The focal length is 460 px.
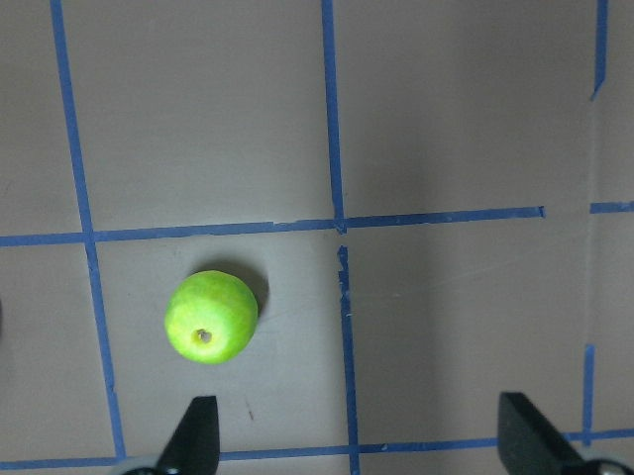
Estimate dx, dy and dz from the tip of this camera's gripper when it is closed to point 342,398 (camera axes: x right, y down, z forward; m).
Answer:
(0.011, 0.105, 0.308)

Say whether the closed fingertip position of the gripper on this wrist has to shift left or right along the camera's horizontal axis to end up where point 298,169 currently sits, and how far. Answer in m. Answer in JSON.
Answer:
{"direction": "left", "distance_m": 0.032}

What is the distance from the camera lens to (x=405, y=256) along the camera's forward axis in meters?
0.443

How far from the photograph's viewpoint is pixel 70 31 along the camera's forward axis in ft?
1.331

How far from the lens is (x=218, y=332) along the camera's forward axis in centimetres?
38.7

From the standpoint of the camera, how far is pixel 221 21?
40.5 cm

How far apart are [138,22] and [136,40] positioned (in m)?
0.015

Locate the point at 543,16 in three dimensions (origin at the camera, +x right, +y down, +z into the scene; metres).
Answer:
(0.198, -0.198, 0.405)

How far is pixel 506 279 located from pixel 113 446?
43.5 cm

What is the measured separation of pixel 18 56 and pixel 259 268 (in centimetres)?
28.8

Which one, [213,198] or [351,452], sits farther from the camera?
[351,452]

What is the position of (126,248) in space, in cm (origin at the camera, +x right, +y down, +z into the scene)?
(-18.5, 0.9, 44.1)

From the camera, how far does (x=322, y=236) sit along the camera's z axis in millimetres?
439

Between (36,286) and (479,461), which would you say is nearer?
(36,286)

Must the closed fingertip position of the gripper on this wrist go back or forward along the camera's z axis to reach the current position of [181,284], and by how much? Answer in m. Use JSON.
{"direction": "forward", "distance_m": 0.248}

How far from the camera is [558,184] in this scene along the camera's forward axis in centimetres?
43.0

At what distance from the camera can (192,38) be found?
40.7cm

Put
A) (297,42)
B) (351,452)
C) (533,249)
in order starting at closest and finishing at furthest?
(297,42) < (533,249) < (351,452)

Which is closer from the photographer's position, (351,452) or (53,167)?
(53,167)

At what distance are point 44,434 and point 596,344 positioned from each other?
571mm

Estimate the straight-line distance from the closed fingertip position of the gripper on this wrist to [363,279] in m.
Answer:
0.289

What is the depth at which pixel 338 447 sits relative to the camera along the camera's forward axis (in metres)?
0.478

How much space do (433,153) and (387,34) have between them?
0.373 feet

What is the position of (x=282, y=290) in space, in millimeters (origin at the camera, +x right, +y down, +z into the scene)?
(-36, 50, 449)

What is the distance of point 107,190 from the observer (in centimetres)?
43.1

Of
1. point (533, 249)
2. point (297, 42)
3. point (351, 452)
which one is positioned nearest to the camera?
point (297, 42)

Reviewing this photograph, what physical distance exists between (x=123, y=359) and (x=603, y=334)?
480 millimetres
